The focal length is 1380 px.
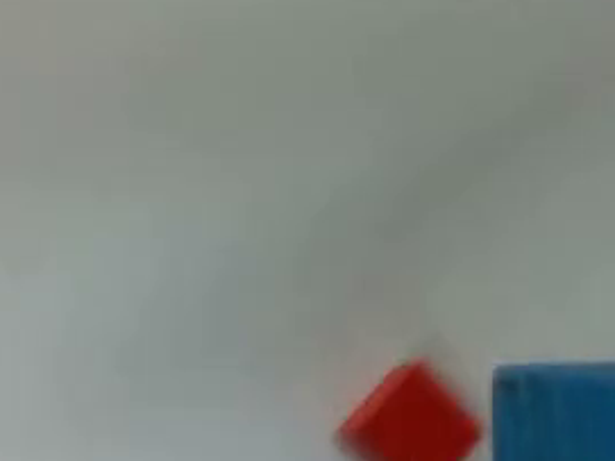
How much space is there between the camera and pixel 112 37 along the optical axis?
0.42 meters

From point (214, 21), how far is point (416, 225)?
88 millimetres

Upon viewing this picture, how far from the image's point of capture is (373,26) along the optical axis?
0.44 m

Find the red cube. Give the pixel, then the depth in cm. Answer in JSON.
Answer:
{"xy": [414, 428], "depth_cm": 39.1}

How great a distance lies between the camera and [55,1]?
1.371ft

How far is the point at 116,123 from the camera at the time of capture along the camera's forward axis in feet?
1.36

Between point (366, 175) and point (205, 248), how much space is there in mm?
56

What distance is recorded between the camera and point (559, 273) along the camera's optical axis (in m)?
0.44

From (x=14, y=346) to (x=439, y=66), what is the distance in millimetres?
157

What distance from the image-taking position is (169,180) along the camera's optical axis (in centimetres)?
41.6

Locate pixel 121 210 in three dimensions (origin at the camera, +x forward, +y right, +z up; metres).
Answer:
(0.411, -0.055, 0.006)

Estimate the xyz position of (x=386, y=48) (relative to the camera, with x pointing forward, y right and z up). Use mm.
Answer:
(437, 25, 57)

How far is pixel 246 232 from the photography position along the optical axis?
41.7cm

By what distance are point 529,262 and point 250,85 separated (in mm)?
103

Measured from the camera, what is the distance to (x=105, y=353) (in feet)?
1.32
